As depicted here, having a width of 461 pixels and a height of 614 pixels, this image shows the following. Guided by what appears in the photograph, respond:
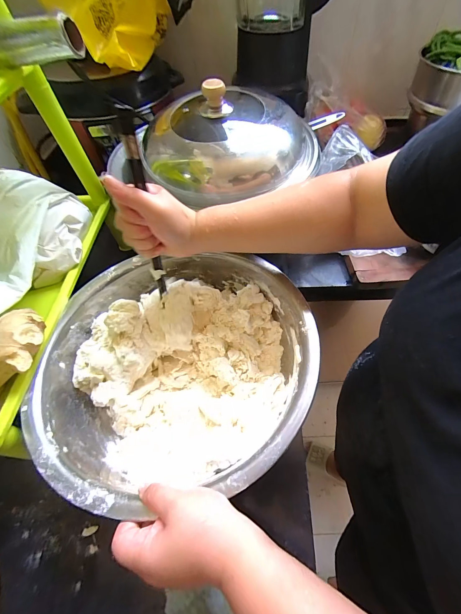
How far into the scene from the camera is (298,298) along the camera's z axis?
36.7cm

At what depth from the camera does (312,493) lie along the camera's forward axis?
3.237 feet

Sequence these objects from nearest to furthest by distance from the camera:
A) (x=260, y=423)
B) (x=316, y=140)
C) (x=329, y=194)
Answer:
(x=329, y=194), (x=260, y=423), (x=316, y=140)

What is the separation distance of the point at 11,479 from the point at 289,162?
0.605 metres

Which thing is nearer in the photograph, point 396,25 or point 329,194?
point 329,194

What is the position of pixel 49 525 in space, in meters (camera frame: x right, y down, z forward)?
(-0.209, 0.260, 0.357)

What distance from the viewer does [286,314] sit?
386 millimetres

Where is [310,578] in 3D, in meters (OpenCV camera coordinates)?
(0.059, 0.196, 0.193)

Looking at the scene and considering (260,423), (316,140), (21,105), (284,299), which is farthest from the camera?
(21,105)

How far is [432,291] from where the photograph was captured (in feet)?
0.610

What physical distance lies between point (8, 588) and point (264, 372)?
35.6 centimetres

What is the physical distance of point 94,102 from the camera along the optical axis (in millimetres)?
530

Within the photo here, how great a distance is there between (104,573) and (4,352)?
26.3cm

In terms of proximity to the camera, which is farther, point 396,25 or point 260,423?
point 396,25

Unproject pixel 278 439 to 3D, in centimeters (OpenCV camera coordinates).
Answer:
(5.1, 13.4, 27.3)

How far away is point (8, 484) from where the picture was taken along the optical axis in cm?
38.6

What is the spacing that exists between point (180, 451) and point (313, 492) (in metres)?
0.903

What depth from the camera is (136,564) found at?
225 mm

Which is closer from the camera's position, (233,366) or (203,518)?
(203,518)

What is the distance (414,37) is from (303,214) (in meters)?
0.819

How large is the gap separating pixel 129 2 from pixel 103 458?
29.58 inches

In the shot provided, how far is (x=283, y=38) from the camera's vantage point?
1.740 feet

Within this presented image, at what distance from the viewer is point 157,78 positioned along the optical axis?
58.7cm
